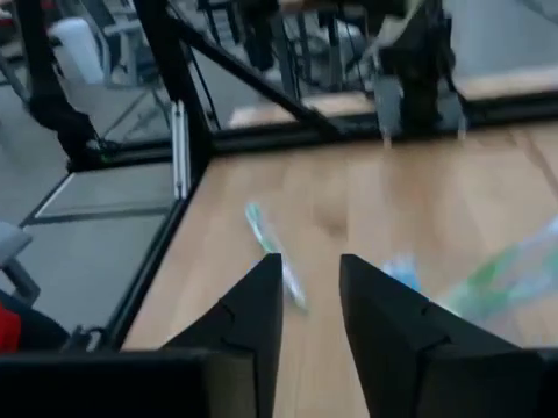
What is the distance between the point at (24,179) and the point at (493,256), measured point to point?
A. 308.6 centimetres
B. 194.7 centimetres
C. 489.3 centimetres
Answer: A. 308.6 centimetres
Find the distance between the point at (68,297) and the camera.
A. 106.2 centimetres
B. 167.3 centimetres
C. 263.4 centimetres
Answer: B. 167.3 centimetres
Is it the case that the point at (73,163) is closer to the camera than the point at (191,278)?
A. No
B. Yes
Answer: A. No
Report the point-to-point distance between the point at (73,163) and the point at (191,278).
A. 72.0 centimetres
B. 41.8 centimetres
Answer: B. 41.8 centimetres
